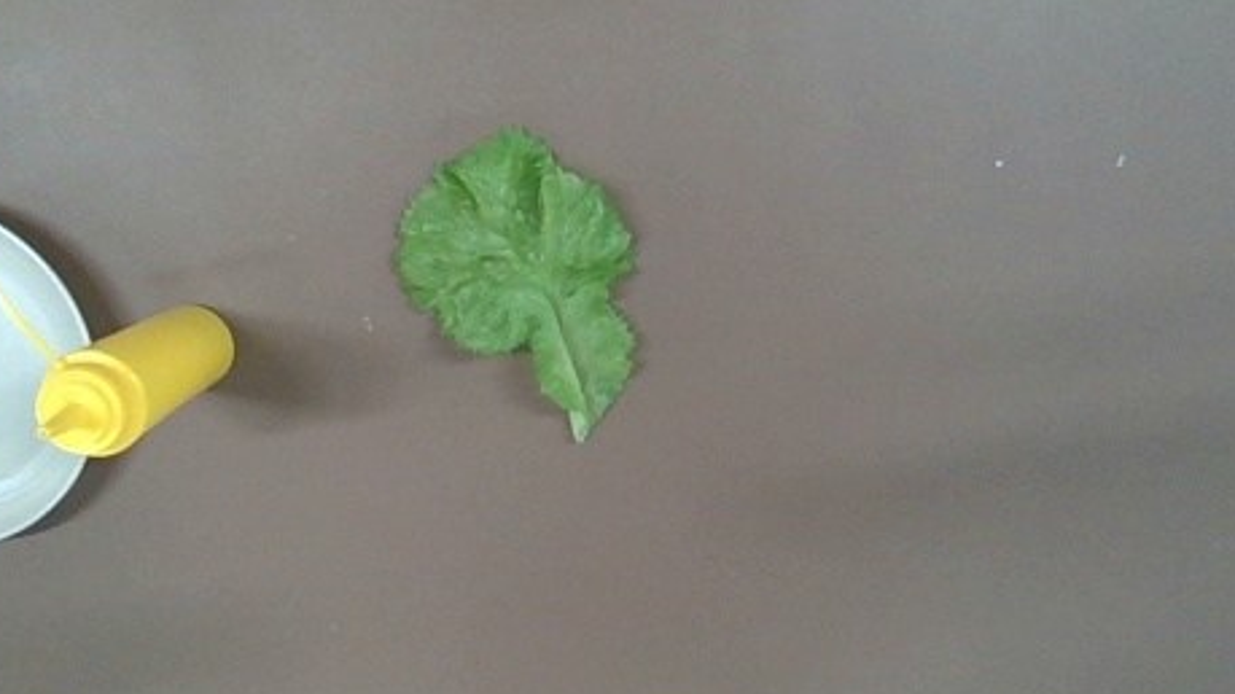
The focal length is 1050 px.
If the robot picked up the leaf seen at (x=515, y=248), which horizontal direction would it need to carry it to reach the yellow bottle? left
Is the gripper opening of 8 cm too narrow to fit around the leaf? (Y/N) Y
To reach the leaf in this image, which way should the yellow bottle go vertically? up
